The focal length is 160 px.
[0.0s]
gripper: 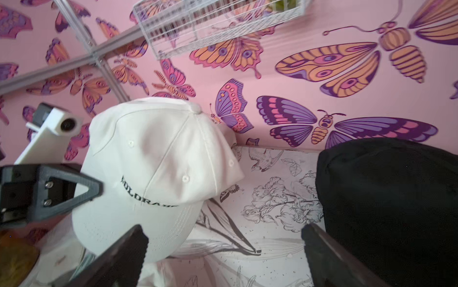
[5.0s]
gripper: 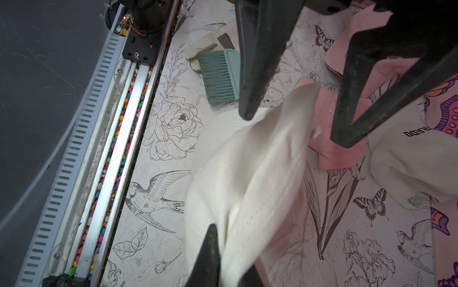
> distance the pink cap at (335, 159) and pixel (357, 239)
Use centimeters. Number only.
17.6
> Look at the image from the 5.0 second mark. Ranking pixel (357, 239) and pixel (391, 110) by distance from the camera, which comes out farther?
pixel (357, 239)
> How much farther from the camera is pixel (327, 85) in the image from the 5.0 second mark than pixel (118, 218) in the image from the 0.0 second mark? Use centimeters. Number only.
22.3
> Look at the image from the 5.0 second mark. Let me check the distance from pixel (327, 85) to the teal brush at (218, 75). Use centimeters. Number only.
29.1
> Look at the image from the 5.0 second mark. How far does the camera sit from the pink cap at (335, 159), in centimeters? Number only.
37.4
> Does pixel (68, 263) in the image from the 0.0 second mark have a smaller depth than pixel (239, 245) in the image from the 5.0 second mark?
no
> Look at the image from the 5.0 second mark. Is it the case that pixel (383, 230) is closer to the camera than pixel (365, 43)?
no
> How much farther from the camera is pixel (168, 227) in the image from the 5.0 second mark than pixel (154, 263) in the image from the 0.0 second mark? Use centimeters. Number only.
7.8
